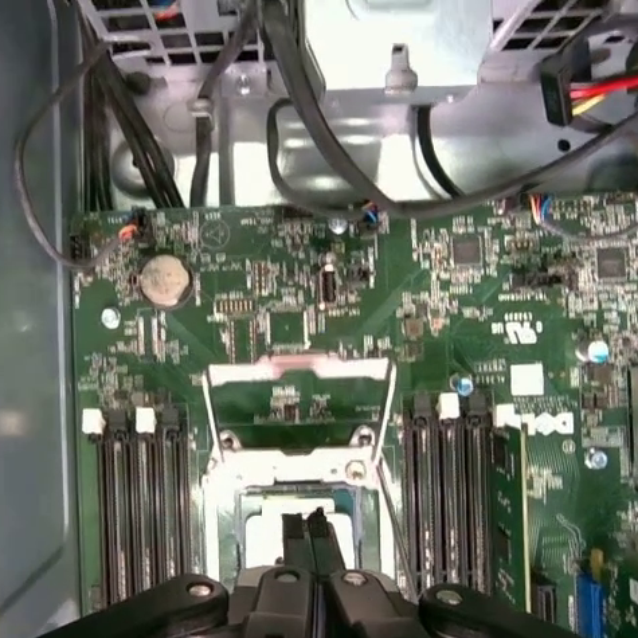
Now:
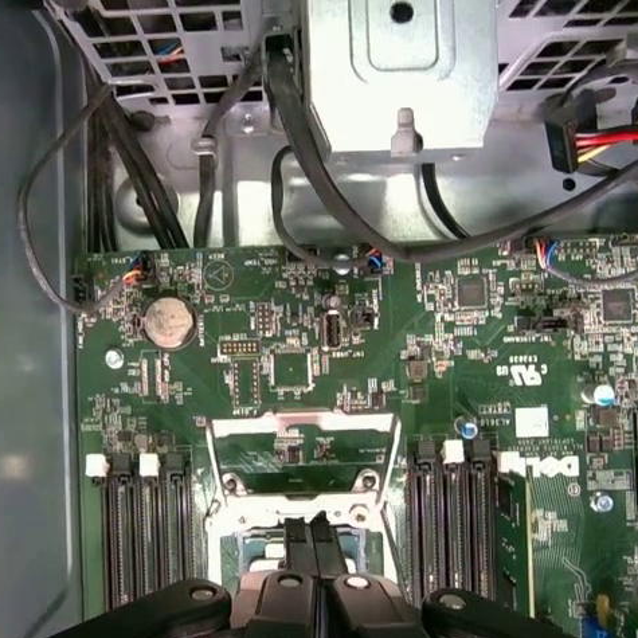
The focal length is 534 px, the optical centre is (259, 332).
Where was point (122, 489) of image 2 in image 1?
[119, 446]
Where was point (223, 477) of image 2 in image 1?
[220, 434]
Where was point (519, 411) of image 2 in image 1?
[514, 368]
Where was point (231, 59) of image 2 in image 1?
[227, 14]
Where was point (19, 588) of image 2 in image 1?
[15, 537]
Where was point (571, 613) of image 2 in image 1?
[566, 569]
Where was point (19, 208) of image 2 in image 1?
[15, 158]
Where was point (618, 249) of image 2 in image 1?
[612, 207]
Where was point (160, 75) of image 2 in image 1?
[156, 32]
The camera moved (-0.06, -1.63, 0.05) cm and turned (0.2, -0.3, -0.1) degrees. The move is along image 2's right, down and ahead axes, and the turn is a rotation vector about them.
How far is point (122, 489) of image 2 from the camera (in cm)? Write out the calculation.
Same point in image 1: (119, 446)
Lens distortion: small
Without the rotation = (119, 446) rotated by (-0.2, 0.3, 0.1) degrees = (122, 448)
Disparity in y = 448 - 489 = -41 px
Pixels from centre = 448 - 332 = 116 px
Depth = (focal length * move down - pixels from centre * move ahead) / disparity = (534 * (-1.63) - 116 * 0.05) / (-41) = (-870.42 - 5.8) / (-41) = -876.22 / (-41) = 21.4 cm
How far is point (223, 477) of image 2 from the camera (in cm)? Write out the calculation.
Same point in image 1: (220, 434)
Lens distortion: small
Without the rotation = (220, 434) rotated by (-0.2, 0.3, 0.1) degrees = (223, 436)
Disparity in y = 436 - 477 = -41 px
Pixels from centre = 436 - 332 = 104 px
Depth = (focal length * move down - pixels from centre * move ahead) / disparity = (534 * (-1.63) - 104 * 0.05) / (-41) = (-870.42 - 5.2) / (-41) = -875.62 / (-41) = 21.4 cm
